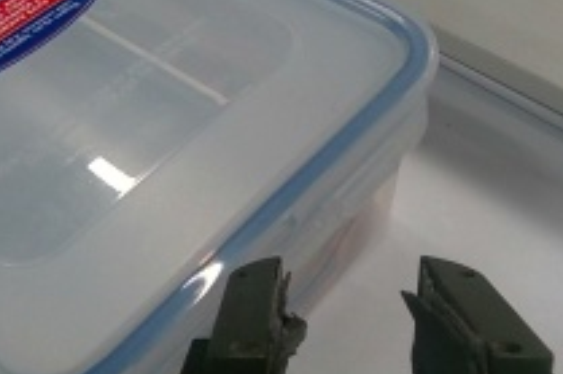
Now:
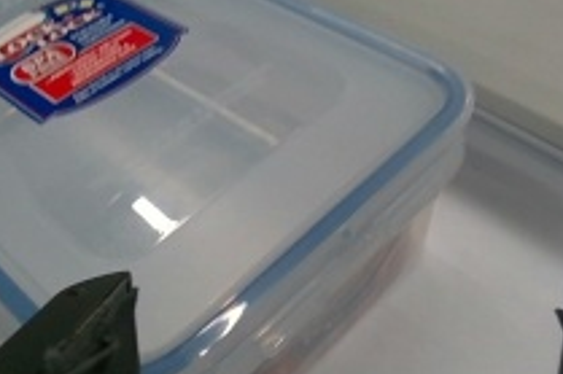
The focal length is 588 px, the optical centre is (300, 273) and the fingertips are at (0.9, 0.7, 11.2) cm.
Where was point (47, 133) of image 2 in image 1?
out of view
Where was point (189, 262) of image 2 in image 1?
[119, 254]
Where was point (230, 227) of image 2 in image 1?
[165, 212]
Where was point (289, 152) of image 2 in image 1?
[231, 121]
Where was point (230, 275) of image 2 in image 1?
[163, 271]
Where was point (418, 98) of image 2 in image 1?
[378, 53]
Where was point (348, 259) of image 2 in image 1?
[294, 252]
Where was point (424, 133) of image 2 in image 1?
[382, 96]
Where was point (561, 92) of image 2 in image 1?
[539, 40]
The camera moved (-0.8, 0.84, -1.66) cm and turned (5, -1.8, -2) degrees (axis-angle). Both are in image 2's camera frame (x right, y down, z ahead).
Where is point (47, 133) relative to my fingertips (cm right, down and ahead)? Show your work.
Same point in image 1: out of view, so can't triangulate
Depth by eye ≈ 15.3 cm
Right of the camera = (x − centre x) × depth ÷ focal length = (47 − 300) × 15.3 ÷ 588 = -6.6 cm
Down from the camera = (y − centre y) × depth ÷ focal length = (133 − 273) × 15.3 ÷ 588 = -3.6 cm
Offset = (right, down, depth) − fingertips = (-6.6, -3.6, 15.3) − (0.9, 0.7, 11.2) = (-7.5, -4.3, 4.1) cm
Would the fingertips close on that exact spot? no
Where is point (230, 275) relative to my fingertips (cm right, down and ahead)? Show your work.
Same point in image 1: (163, 271)
Lens distortion: small
Corrected for the turn = (163, 271) rotated by (-5, 1.8, 2) degrees = (181, 318)
Disparity in x = 181 − 230 = -49 px
Pixels from centre = 181 − 300 = -119 px
Depth = (focal length × move right − pixels from centre × move ahead) ÷ disparity = (588 × (-0.8) − (-119) × (-1.66)) ÷ (-49) = (-470.4 − 197.54) ÷ (-49) = -667.94 ÷ (-49) = 13.6 cm
Right of the camera = (x − centre x) × depth ÷ focal length = (230 − 300) × 13.6 ÷ 588 = -1.6 cm
Down from the camera = (y − centre y) × depth ÷ focal length = (275 − 273) × 13.6 ÷ 588 = 0.0 cm
Offset = (right, down, depth) − fingertips = (-1.6, 0.0, 13.6) − (0.9, 0.7, 11.2) = (-2.5, -0.7, 2.4) cm
Would the fingertips close on that exact spot? no
